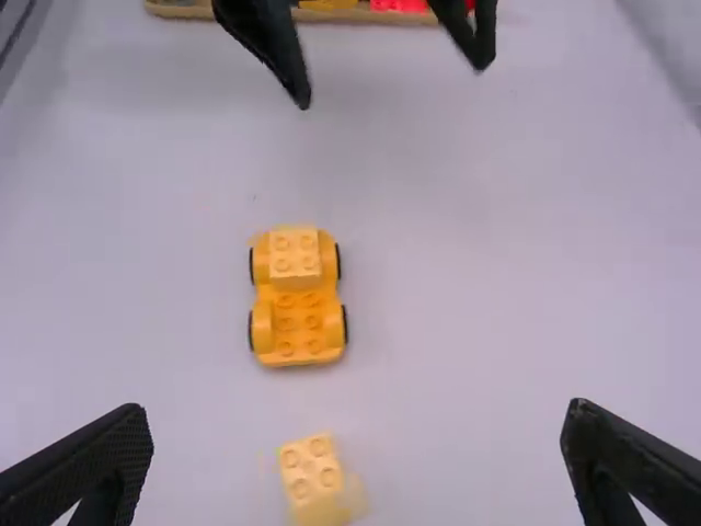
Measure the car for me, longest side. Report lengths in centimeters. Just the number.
8.9
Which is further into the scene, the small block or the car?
car
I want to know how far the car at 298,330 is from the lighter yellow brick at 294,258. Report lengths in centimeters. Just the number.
4.5
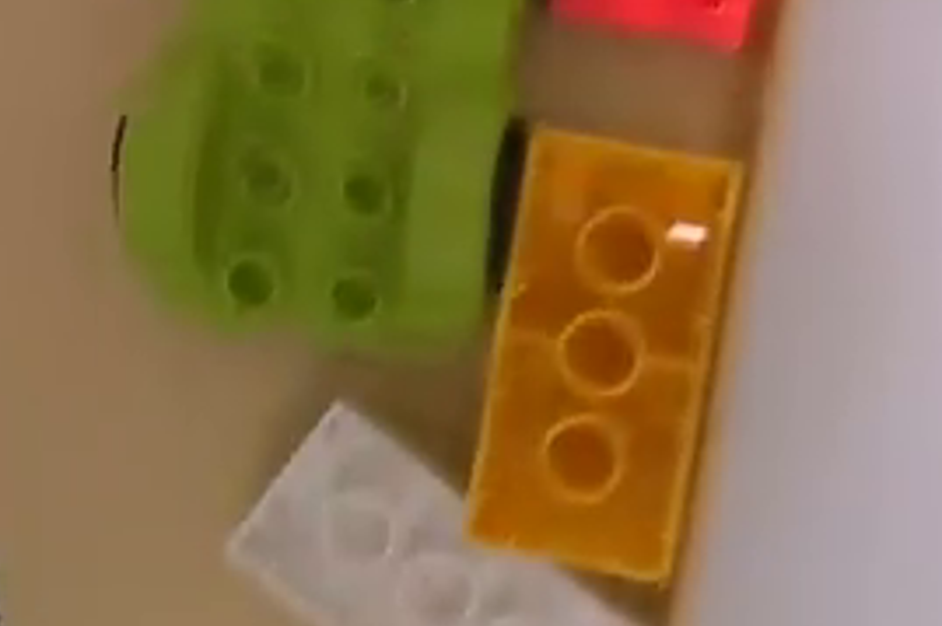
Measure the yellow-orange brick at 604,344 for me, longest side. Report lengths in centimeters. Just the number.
6.4
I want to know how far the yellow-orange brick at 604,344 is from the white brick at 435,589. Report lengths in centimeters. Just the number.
5.1
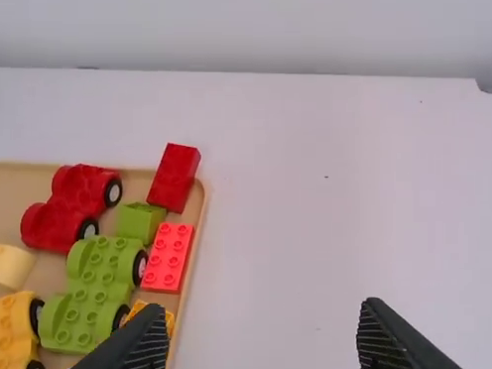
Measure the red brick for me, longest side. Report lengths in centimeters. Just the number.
6.3
